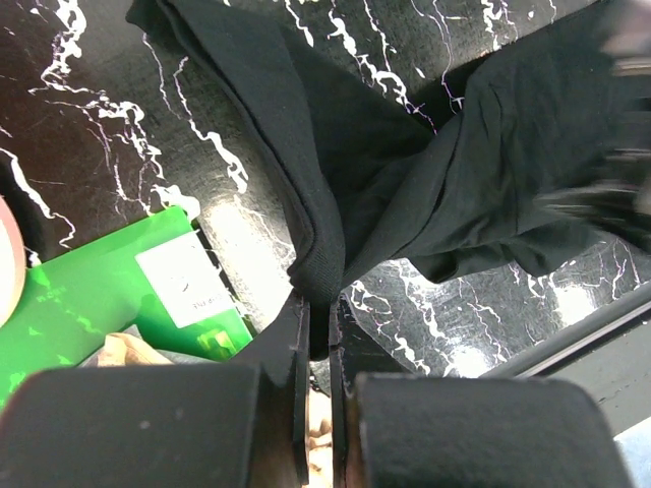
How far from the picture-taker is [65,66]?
0.922 feet

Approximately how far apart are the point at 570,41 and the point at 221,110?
0.945 feet

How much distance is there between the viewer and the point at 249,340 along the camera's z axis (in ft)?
0.304

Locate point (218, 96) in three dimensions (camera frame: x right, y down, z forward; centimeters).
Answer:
(-8.3, -11.6, 30.1)

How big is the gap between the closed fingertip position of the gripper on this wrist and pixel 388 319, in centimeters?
23.4

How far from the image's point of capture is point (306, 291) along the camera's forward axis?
13.4cm

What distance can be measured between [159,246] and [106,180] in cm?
6.4

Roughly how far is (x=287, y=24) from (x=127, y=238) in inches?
8.10

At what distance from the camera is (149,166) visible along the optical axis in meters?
0.306

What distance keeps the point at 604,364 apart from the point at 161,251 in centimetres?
45.9

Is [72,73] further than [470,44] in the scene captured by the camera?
No

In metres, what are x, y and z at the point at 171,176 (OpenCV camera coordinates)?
(-0.122, -0.056, 0.311)

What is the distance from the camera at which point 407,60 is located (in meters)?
0.314

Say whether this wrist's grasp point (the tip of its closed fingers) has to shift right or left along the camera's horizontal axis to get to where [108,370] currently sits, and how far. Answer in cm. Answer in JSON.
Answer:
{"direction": "left", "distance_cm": 1.7}

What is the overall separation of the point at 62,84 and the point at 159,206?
0.353ft

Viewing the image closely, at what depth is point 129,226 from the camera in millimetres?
312

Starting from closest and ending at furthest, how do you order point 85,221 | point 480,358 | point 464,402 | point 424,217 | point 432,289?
point 464,402 < point 424,217 < point 85,221 < point 432,289 < point 480,358

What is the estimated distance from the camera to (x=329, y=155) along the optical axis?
12.33 inches

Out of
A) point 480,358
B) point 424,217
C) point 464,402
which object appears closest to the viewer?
point 464,402

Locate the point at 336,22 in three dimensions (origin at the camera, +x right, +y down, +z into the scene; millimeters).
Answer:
(7, -171, 299)

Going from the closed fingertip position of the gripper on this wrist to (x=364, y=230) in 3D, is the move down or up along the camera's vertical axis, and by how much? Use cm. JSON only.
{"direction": "up", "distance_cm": 3.1}

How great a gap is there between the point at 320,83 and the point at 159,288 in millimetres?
208

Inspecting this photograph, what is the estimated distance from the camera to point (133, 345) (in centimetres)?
30.5

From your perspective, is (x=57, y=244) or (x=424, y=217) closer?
(x=424, y=217)

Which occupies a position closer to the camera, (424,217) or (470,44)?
(424,217)

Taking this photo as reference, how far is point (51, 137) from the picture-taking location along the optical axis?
29.1cm

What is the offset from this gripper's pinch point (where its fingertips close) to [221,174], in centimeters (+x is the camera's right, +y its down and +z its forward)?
(-8.2, -7.8, 16.7)
